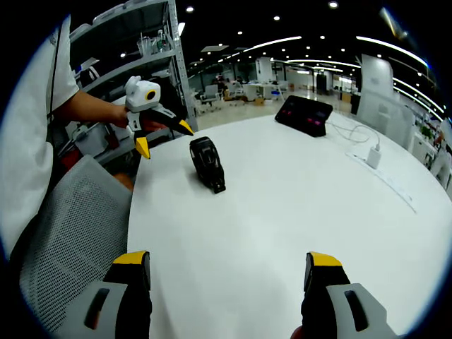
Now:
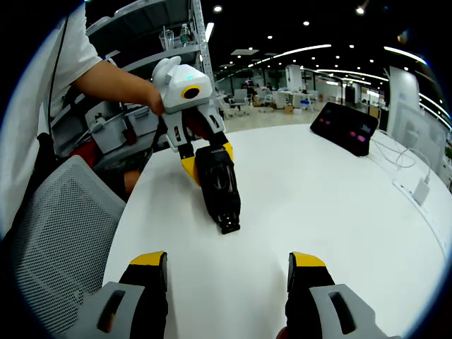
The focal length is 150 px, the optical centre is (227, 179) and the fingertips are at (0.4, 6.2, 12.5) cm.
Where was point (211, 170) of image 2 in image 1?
[203, 151]
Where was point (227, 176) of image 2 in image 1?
[213, 154]
